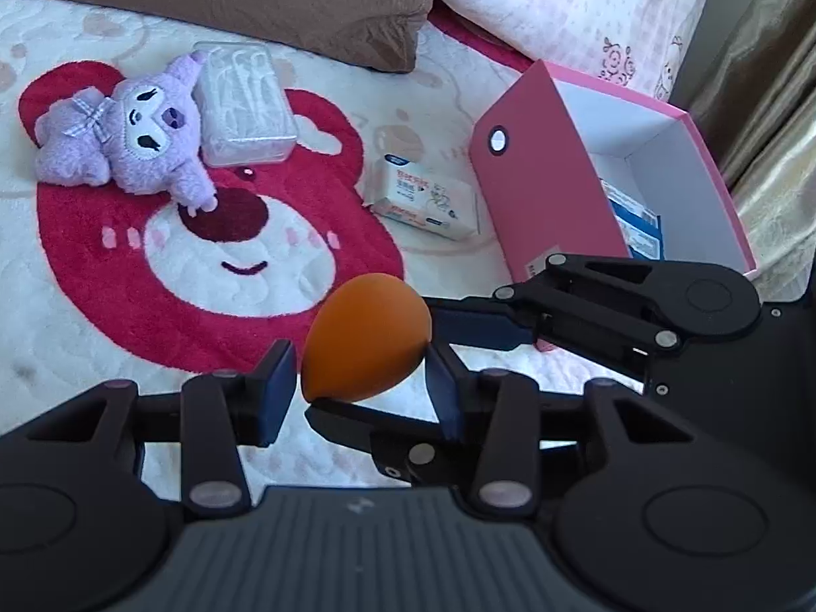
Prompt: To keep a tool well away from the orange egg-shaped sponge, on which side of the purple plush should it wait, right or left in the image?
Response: Left

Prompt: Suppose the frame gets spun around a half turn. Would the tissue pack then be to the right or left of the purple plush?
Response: Left

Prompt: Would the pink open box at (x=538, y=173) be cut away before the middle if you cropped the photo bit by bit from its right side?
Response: Yes

